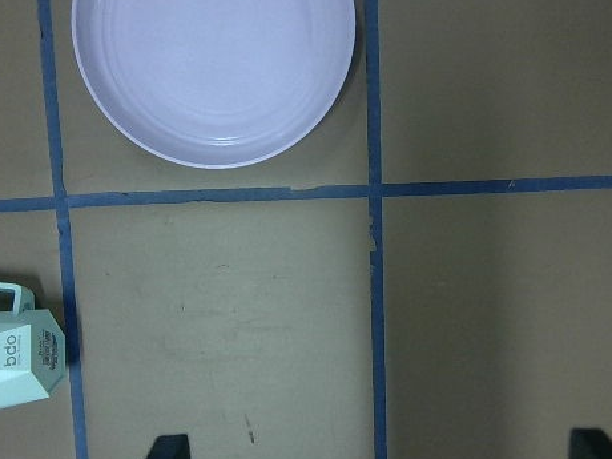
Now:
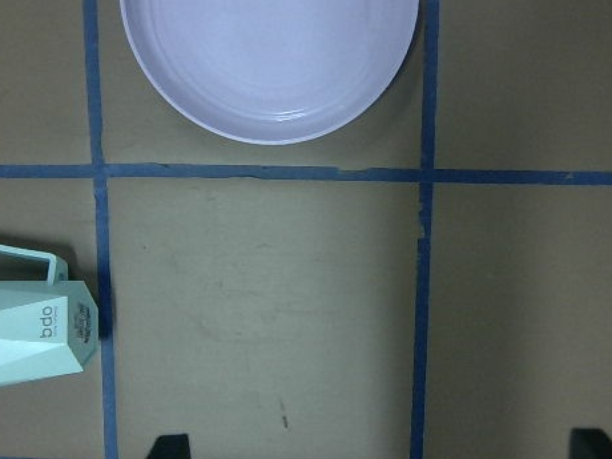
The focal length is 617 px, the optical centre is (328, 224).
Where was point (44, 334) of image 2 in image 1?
[9, 362]
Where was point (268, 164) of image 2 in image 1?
[222, 187]
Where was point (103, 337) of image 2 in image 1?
[70, 363]
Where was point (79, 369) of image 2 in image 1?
[45, 395]
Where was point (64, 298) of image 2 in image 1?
[27, 327]
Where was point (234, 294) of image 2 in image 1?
[197, 315]
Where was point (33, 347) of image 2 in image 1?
out of view
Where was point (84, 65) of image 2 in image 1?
[42, 102]
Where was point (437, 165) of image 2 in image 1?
[384, 180]
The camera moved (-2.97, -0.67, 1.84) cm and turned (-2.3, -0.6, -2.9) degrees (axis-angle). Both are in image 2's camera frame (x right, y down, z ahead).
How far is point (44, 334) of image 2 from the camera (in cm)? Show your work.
In image 1: (9, 362)
Lens distortion: small
With the camera's turn undone = (9, 362) rotated by (2.3, 0.6, 2.9) degrees = (14, 320)
Shift in x = 14 - 44 = -30 px
Pixels from centre = 14 - 328 = -314 px
Depth = (focal length * move right - pixels from centre * move ahead) / shift = (617 * (-2.97) - (-314) * 1.84) / (-30) = (-1832.49 - (-577.76)) / (-30) = -1254.73 / (-30) = 41.8 cm
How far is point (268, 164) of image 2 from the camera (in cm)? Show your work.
In image 1: (222, 187)
Lens distortion: small
With the camera's turn undone = (222, 187) rotated by (2.3, 0.6, 2.9) degrees = (231, 157)
Shift in x = 231 - 268 = -37 px
Pixels from centre = 231 - 328 = -97 px
Depth = (focal length * move right - pixels from centre * move ahead) / shift = (617 * (-2.97) - (-97) * 1.84) / (-37) = (-1832.49 - (-178.48)) / (-37) = -1654.01 / (-37) = 44.7 cm
